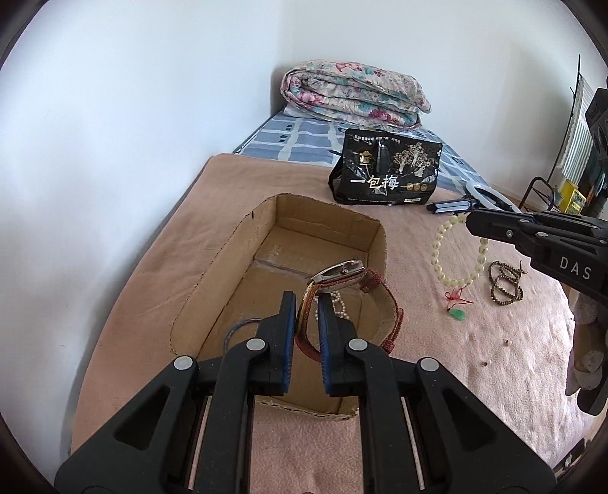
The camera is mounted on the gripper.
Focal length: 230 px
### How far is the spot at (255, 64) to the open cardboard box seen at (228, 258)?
75.4 cm.

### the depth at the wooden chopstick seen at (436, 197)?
Not found.

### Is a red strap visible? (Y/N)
Y.

